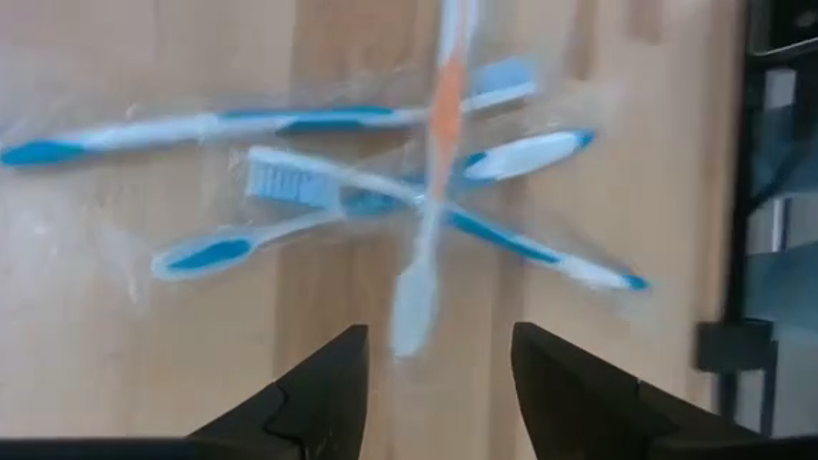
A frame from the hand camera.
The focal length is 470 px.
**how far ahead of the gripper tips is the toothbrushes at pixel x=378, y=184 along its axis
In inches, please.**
Roughly 2.8 in.

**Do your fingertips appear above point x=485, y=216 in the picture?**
No.

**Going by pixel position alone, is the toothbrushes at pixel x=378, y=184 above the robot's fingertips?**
Yes.

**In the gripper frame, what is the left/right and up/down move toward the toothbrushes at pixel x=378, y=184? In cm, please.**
Move 1.9 cm to the left and 2.5 cm up.

